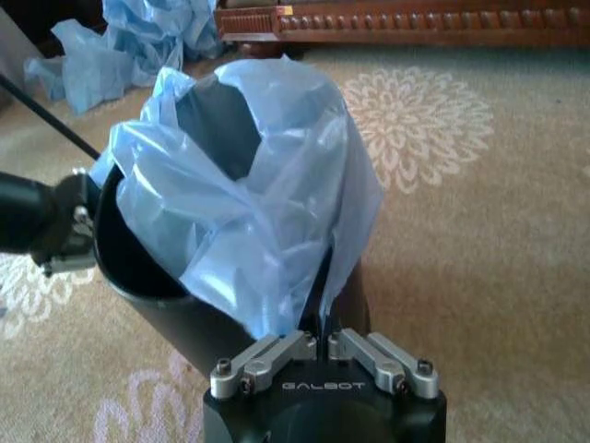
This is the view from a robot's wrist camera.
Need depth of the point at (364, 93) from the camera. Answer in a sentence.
The camera sees the point at (364, 93) at a depth of 848 millimetres.
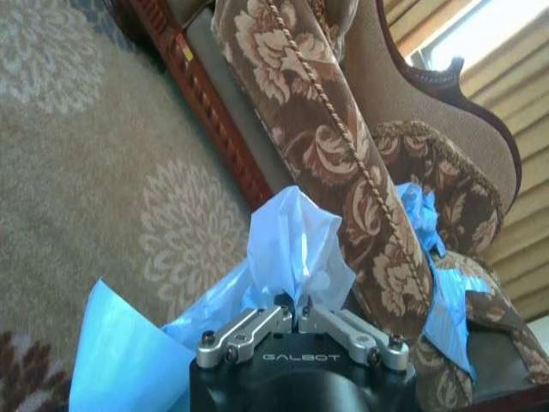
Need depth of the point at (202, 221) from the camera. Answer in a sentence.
The camera sees the point at (202, 221) at a depth of 814 millimetres.
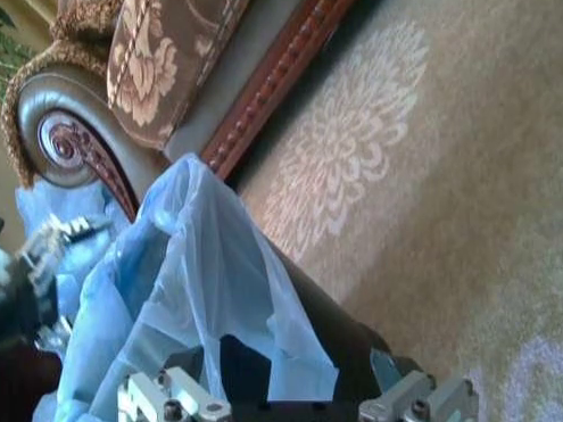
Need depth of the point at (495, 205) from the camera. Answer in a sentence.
The camera sees the point at (495, 205) at a depth of 399 millimetres.
